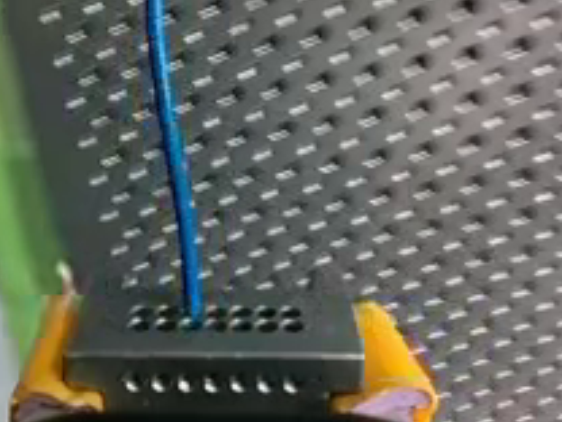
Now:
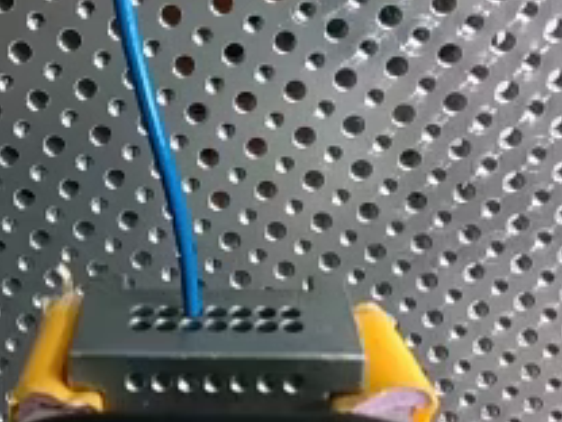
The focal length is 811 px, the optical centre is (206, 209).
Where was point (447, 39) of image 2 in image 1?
out of view
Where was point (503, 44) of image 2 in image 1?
out of view
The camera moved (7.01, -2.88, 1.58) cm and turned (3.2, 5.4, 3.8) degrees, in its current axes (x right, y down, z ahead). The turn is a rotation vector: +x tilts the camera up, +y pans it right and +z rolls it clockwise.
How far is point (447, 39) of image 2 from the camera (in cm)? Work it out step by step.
Match in image 1: out of view, so can't triangulate
Depth ≈ 31.1 cm
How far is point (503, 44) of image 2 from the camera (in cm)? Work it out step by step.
Match in image 1: out of view, so can't triangulate
Depth ≈ 31.7 cm
